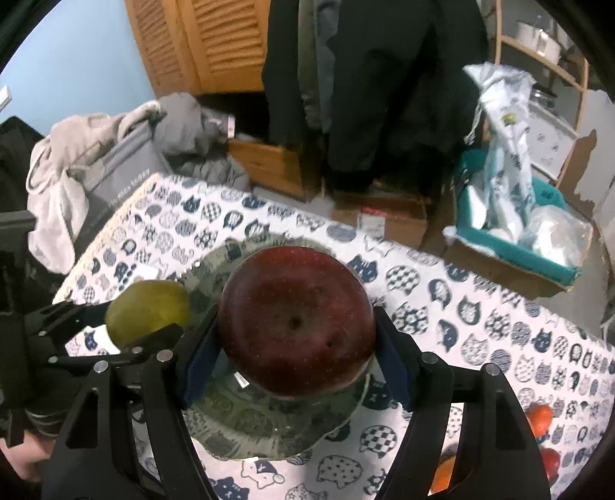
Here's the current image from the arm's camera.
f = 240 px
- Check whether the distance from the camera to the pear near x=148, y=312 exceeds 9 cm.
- Yes
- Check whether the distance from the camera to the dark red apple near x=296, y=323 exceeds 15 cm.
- No
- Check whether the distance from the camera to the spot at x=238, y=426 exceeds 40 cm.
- No
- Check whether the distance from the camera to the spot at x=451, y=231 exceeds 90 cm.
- No
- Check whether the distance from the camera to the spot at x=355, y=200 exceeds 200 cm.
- No
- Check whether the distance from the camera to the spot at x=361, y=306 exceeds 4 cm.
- Yes
